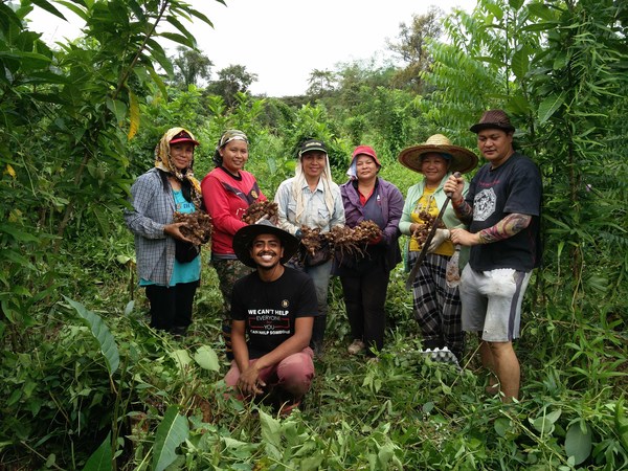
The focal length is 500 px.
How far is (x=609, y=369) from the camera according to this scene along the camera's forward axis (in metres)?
2.61

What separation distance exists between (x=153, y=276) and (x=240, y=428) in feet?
5.18

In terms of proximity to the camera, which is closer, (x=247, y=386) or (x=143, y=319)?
(x=247, y=386)

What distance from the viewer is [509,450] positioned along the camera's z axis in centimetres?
213

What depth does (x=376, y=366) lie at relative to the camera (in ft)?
10.2

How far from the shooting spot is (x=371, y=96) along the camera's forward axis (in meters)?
19.1

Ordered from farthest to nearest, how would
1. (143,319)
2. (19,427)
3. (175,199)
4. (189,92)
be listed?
(189,92)
(143,319)
(175,199)
(19,427)

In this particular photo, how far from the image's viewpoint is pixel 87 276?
5262mm

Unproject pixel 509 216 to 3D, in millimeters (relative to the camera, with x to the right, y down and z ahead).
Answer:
(1110, -110, 2830)

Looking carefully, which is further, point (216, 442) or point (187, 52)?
point (187, 52)

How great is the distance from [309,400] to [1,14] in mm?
2605

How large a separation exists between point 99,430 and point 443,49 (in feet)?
12.7

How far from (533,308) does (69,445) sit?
9.37ft

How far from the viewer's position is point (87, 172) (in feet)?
8.16

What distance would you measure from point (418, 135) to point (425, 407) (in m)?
13.2

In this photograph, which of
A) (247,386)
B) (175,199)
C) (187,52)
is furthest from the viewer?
(187,52)

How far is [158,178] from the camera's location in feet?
12.0

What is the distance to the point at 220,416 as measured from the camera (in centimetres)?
247

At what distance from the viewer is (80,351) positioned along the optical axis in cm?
243

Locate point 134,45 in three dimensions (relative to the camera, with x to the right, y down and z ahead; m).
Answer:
(-0.82, -0.86, 2.26)

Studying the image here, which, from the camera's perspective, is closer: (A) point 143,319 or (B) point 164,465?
(B) point 164,465

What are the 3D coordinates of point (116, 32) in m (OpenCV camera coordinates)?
(-0.88, -0.91, 2.23)

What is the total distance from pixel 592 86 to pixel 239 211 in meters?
2.44
